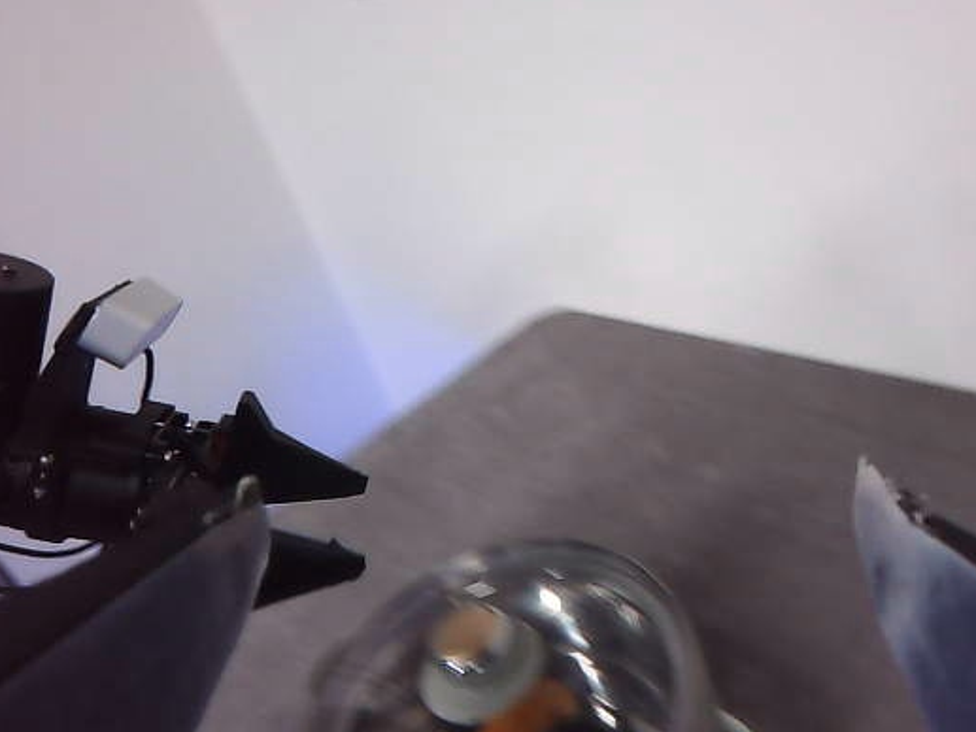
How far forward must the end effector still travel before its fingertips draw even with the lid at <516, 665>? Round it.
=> ~0.25 metres
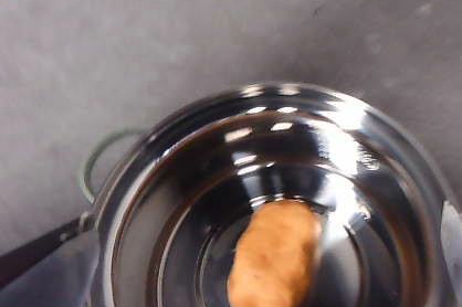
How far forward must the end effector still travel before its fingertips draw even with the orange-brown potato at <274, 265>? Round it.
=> ~0.16 metres
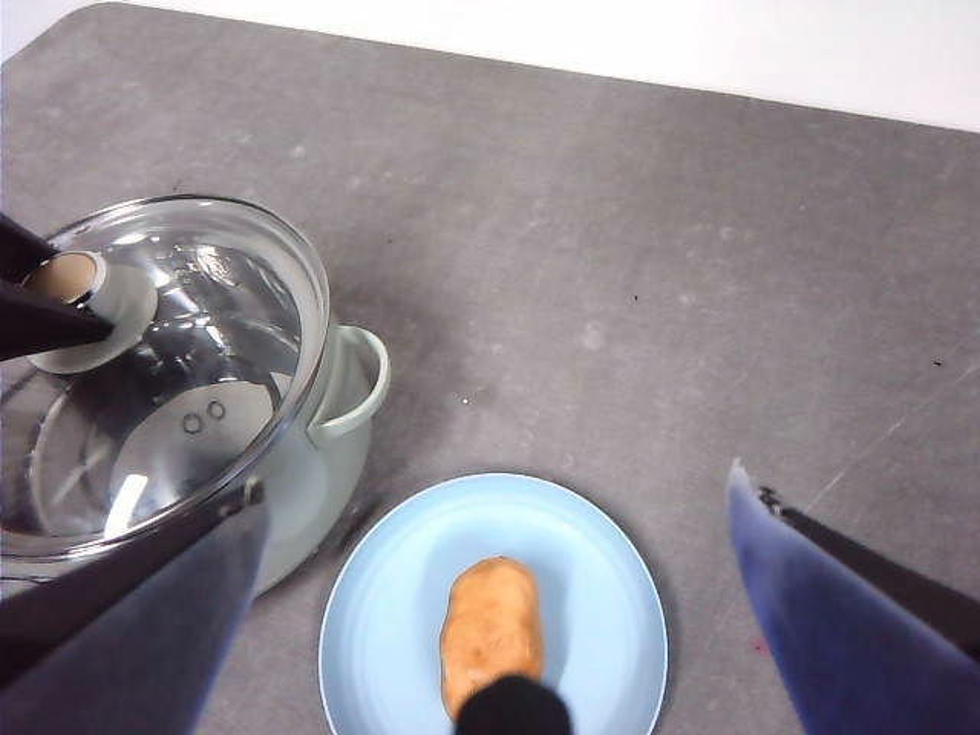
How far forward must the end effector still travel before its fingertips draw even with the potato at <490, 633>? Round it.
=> ~0.18 metres
